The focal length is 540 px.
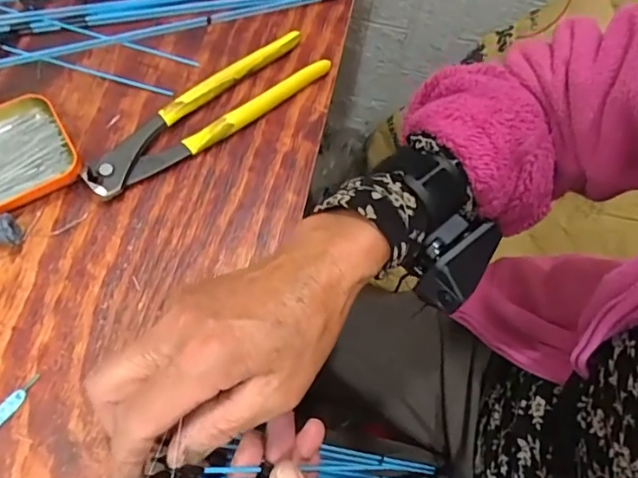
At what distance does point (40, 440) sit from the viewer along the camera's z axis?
316 mm

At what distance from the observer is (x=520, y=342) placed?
45.4 cm

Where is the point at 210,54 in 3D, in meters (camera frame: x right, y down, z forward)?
(-0.090, -0.153, 0.443)

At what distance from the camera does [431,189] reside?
0.305 metres

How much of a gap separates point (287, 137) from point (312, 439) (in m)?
0.220

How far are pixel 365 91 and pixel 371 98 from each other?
0.022 metres

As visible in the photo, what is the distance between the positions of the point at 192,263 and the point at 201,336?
0.414ft

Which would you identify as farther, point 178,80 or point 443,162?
point 178,80

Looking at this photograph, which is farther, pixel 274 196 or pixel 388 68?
pixel 388 68

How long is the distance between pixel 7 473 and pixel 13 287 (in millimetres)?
113

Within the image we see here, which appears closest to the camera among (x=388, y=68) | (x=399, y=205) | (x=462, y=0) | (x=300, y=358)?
(x=300, y=358)

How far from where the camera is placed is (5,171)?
38.1 centimetres

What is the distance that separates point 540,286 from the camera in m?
0.497

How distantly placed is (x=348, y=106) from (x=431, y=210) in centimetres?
94.2

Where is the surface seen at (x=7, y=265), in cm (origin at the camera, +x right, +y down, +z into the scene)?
(-20.8, 1.8, 35.6)

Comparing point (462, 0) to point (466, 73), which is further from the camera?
point (462, 0)

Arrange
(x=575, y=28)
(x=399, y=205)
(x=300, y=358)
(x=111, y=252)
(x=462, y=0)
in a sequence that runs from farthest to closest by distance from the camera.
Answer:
(x=462, y=0), (x=111, y=252), (x=575, y=28), (x=399, y=205), (x=300, y=358)

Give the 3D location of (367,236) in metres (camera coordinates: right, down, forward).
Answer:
(0.026, -0.001, 0.285)

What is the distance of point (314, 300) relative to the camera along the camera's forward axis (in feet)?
0.873

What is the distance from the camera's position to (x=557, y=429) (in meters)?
0.381

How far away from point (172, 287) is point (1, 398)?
11.8 cm

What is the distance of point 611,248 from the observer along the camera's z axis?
30.17 inches

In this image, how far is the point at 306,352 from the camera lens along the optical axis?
0.858 ft
